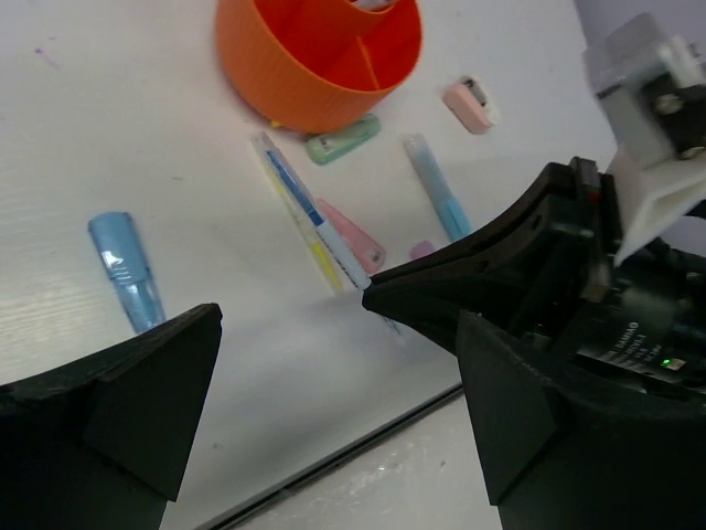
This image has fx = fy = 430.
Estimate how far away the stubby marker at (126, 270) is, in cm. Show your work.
True span ≈ 2.5 cm
Edge pixels: (109, 278), (147, 262)
Span in pixels = √((147 - 109)² + (278 - 262)²) = 41 px
Distance from the camera = focal length · true span / span in pixels = 430 · 2.5 / 41 = 26.2 cm
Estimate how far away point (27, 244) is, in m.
0.264
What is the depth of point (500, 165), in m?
0.515
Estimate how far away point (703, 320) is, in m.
0.173
